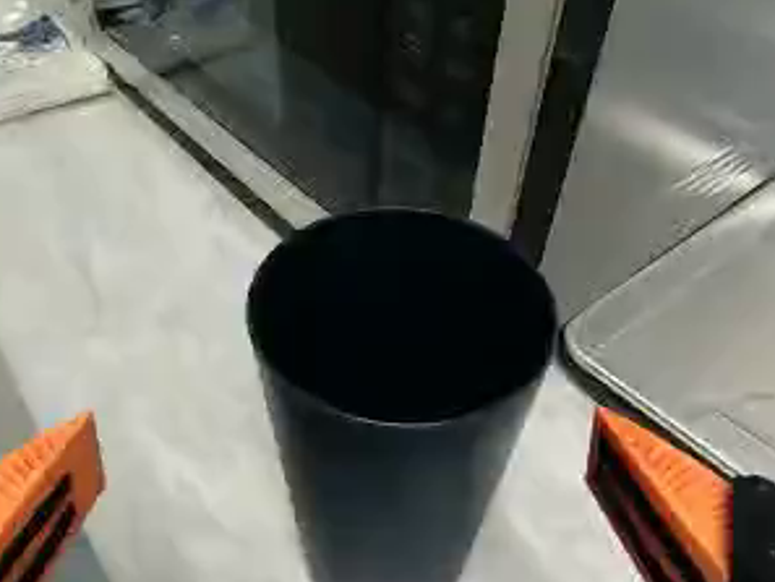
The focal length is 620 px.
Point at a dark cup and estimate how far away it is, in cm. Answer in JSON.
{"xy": [400, 324], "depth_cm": 23.6}
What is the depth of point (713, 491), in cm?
13.5
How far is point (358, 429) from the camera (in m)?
0.155
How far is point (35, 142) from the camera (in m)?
0.605
